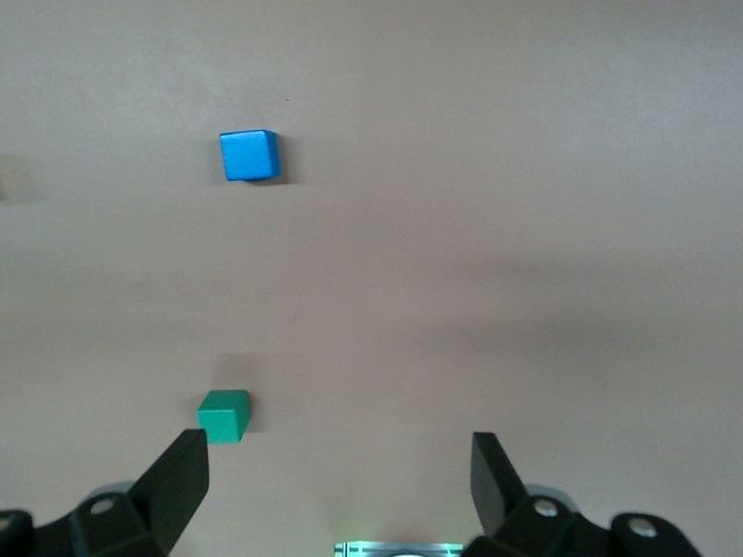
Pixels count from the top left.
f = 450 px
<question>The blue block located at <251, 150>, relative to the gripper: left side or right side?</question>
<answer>left</answer>
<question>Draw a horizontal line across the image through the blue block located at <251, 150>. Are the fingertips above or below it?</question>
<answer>Below</answer>
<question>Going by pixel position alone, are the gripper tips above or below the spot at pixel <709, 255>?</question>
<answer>Below</answer>
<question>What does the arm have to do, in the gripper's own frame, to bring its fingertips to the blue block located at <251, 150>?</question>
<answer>11.6 cm left / 16.0 cm up / 33.0 cm forward</answer>
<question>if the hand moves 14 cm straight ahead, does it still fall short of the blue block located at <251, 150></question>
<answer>Yes</answer>
